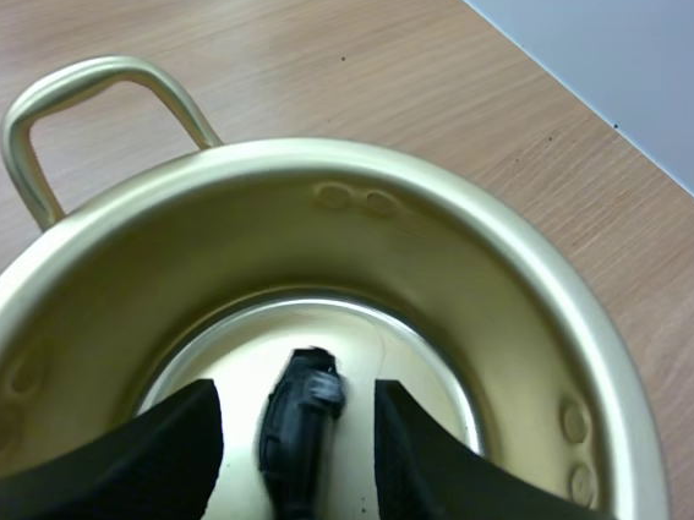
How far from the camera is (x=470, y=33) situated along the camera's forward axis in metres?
0.278

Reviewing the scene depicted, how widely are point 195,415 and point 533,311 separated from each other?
8.4 centimetres

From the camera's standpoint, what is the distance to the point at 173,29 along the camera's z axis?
278mm

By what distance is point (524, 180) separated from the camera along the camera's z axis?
0.226m

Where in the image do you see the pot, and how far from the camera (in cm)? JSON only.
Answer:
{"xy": [476, 285], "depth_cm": 13.6}

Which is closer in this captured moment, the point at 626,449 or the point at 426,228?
the point at 626,449

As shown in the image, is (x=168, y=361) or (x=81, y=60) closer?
(x=168, y=361)

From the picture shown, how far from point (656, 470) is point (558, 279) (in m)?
0.045

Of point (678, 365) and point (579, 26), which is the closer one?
point (678, 365)

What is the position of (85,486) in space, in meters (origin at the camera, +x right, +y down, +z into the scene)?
(-0.036, 0.031, 0.064)

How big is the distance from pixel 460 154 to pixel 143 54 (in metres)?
0.184

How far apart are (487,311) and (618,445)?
0.049 metres

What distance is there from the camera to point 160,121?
24.2 centimetres

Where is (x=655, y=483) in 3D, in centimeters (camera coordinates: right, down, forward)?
(6.2, 4.5, 9.2)

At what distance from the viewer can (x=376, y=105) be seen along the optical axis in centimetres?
24.9

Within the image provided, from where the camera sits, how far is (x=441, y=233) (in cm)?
13.6

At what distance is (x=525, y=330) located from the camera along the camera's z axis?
12.4 cm

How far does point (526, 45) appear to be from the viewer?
271 mm
